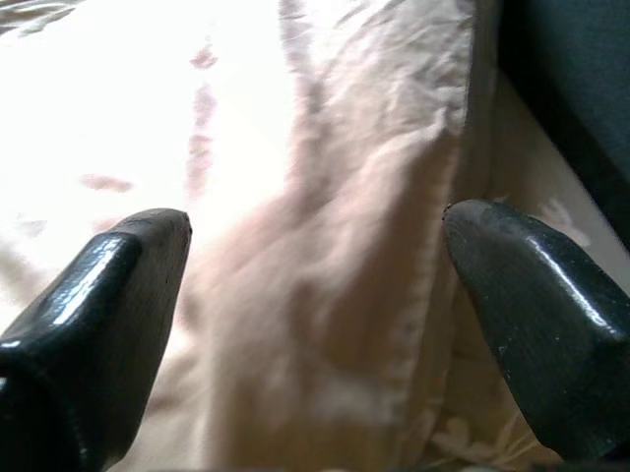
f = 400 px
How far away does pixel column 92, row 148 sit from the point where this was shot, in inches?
7.7 in
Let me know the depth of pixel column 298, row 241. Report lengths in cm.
13.7 cm
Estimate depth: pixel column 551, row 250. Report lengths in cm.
6.8 cm
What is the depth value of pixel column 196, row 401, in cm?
11.0 cm
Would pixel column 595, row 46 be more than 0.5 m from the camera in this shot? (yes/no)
no
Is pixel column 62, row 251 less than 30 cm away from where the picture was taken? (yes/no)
yes
